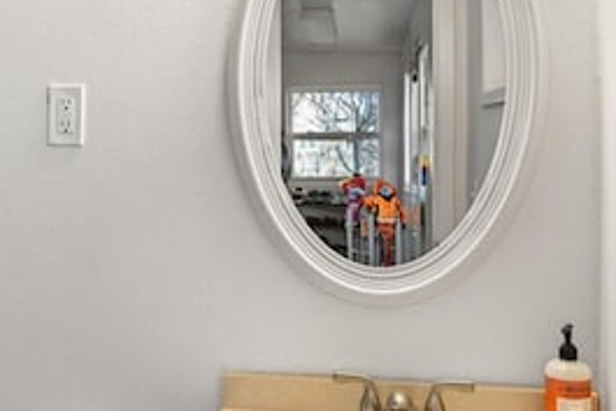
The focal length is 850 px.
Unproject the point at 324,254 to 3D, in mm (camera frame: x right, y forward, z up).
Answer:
(27, 1646, -91)

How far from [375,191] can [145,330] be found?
54 cm

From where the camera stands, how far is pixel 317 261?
1644mm

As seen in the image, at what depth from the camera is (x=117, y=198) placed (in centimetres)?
169

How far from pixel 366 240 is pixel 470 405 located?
0.35m

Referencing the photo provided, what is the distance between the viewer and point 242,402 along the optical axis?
166cm

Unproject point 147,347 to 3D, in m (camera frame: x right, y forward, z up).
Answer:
(-0.32, 1.70, -0.28)

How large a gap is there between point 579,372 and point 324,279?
468 mm

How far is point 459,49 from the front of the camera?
1.61 meters

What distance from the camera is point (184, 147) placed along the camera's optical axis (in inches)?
65.6

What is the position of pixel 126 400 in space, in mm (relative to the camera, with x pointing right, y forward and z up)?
(-369, 1713, -392)

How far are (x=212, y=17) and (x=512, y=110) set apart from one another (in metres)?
0.60

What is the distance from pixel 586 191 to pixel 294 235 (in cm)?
54

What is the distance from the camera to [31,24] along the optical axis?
1686 mm

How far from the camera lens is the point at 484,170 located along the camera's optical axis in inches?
63.8

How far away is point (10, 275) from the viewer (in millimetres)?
1727

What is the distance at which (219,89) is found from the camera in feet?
5.42

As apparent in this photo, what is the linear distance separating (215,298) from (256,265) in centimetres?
11
